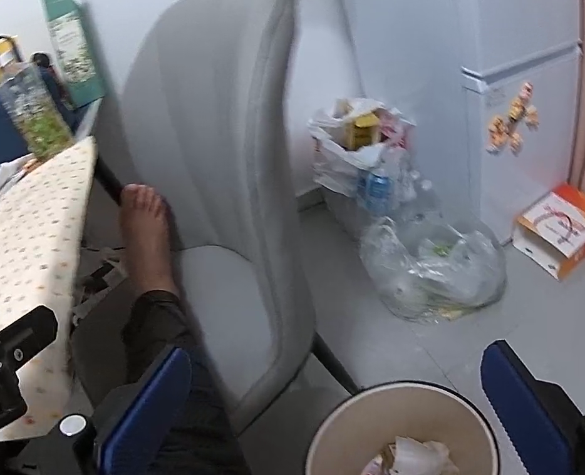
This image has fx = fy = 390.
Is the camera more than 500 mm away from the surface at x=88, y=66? Yes
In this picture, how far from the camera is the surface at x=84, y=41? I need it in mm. About 787 mm
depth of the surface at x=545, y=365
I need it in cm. About 76.1 cm
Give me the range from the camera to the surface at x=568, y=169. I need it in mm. About 989 mm
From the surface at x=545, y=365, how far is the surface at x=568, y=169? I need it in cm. About 64.3 cm
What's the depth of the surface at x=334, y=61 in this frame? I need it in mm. About 1131 mm
